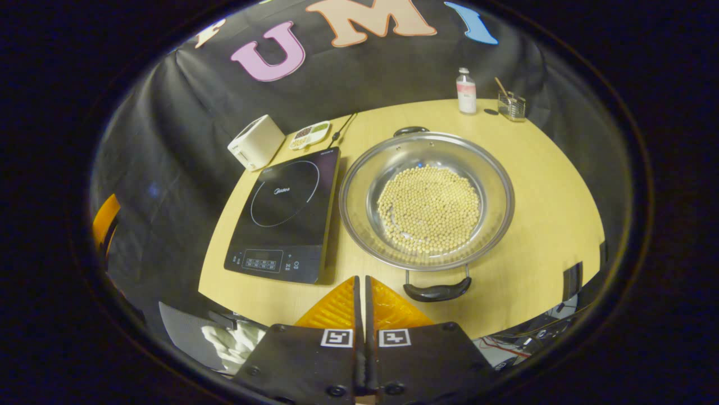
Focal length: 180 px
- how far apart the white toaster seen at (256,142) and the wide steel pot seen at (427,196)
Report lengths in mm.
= 585
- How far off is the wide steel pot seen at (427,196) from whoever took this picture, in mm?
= 307
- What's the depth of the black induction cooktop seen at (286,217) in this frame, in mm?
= 321
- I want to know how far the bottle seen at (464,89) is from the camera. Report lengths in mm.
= 357
